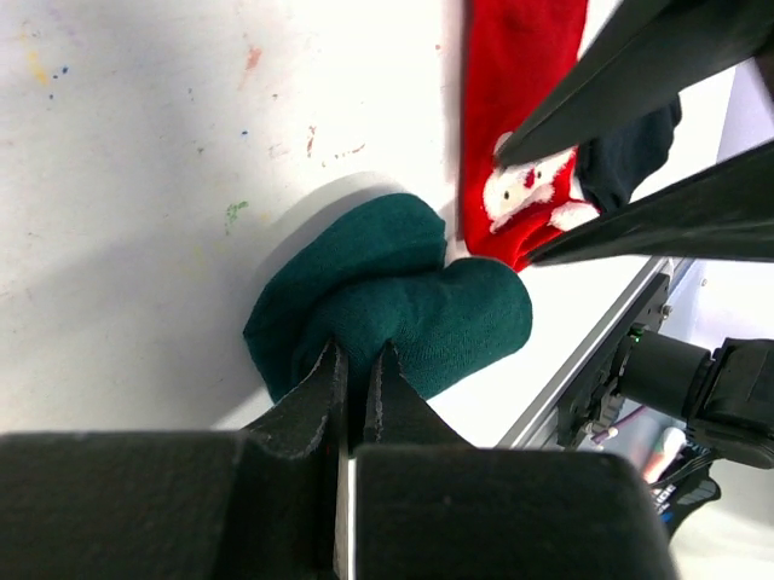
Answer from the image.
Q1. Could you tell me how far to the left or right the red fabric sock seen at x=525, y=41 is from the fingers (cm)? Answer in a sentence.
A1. The side-to-side move that centers the gripper on the red fabric sock seen at x=525, y=41 is 5.9 centimetres to the right.

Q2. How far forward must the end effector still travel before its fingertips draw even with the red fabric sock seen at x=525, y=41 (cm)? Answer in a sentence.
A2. For the fingertips to be even with the red fabric sock seen at x=525, y=41, the arm must advance 11.1 centimetres.

